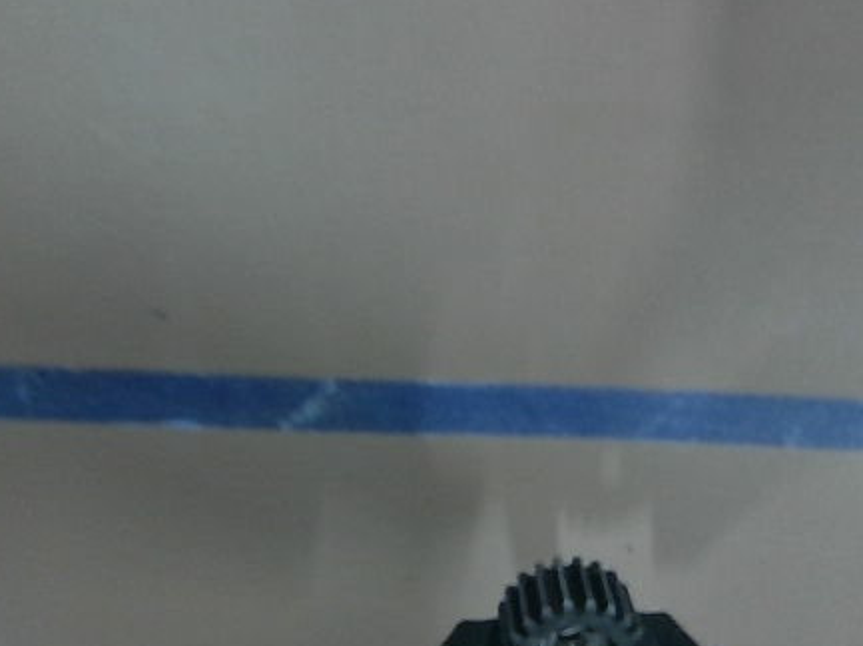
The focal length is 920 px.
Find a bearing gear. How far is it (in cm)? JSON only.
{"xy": [571, 629], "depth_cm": 13.9}
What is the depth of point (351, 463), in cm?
16.5
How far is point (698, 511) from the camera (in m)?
0.173
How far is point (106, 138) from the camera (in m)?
0.143
